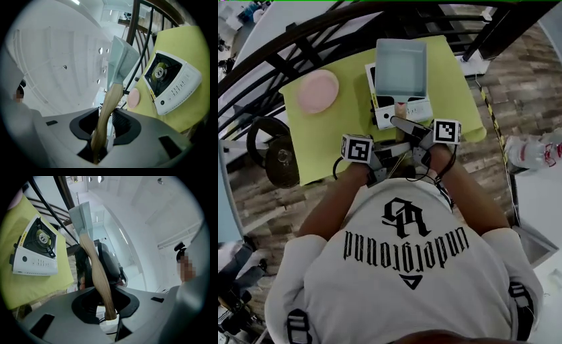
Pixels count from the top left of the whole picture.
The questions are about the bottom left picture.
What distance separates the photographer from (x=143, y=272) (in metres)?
1.28

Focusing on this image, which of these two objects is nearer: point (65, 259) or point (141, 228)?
point (65, 259)

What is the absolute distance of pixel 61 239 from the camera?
485 millimetres

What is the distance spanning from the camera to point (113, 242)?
359.5cm

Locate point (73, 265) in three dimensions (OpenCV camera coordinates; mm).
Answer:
(-1500, 297, 2119)

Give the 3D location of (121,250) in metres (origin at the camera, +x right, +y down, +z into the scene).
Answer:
(1.200, -0.663, 3.539)

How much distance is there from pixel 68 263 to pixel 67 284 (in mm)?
273

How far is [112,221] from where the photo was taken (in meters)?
3.57

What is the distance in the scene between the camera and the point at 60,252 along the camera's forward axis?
0.43 metres

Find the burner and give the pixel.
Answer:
[41,236]

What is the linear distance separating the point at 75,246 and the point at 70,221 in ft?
5.04

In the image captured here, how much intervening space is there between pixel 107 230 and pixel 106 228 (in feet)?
0.84

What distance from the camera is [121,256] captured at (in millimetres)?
3479

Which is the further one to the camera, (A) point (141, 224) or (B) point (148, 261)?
(A) point (141, 224)

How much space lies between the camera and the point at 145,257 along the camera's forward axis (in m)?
1.35

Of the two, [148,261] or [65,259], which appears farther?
[148,261]

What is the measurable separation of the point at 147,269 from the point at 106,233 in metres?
3.66

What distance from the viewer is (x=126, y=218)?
1.53 m
